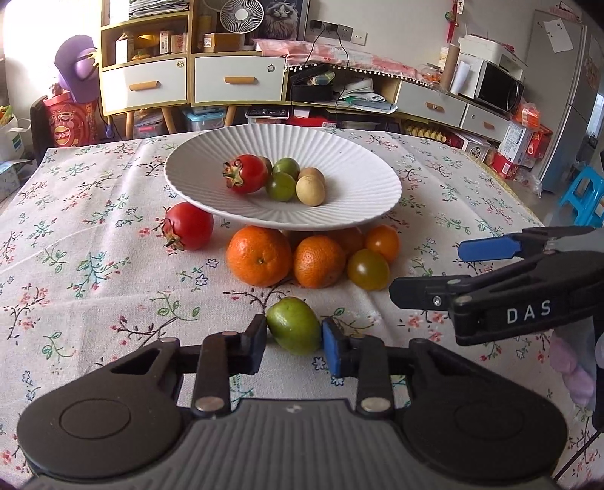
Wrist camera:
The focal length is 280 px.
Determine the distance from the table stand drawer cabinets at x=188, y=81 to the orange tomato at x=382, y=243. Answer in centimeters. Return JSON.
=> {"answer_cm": 107.8}
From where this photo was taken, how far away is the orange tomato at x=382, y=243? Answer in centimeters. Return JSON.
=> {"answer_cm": 20.3}
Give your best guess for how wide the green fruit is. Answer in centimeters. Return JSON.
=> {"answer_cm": 2.6}
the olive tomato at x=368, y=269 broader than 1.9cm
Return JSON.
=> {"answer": true}
